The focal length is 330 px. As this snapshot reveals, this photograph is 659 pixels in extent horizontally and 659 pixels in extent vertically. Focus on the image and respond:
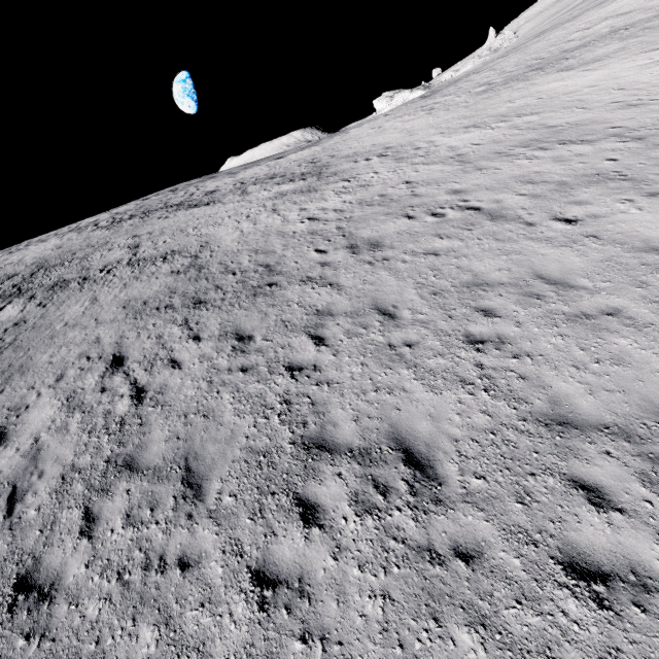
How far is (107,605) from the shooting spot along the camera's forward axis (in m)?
4.88

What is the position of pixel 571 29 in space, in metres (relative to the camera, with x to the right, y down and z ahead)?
(20.40, -25.25, 27.72)

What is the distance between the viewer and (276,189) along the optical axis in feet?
75.8

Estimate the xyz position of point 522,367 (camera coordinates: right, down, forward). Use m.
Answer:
(3.79, 0.74, 6.46)

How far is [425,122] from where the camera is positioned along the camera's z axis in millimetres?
24469

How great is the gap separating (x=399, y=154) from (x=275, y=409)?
18654mm

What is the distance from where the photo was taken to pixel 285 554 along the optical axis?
4.91 m

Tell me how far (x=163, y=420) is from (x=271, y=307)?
4.45 metres

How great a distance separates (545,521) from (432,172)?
50.5 feet

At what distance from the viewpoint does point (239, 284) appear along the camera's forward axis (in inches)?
483

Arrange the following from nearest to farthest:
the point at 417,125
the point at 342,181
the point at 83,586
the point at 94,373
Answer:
the point at 83,586, the point at 94,373, the point at 342,181, the point at 417,125

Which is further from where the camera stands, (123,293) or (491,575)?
(123,293)

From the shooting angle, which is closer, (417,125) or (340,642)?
(340,642)

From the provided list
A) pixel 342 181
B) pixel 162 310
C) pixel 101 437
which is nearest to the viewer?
pixel 101 437

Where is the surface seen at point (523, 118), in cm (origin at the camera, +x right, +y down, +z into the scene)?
(1018, -1104, 1728)

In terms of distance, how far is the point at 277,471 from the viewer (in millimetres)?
5996

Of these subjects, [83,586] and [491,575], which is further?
[83,586]

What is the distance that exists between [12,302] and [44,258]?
11958 millimetres

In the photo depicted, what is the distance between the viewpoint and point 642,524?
4.27m

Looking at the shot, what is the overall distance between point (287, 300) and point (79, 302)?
36.6 feet

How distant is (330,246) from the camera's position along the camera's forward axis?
42.1 feet

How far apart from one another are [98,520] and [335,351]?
5.65 meters

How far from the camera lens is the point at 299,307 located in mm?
10047
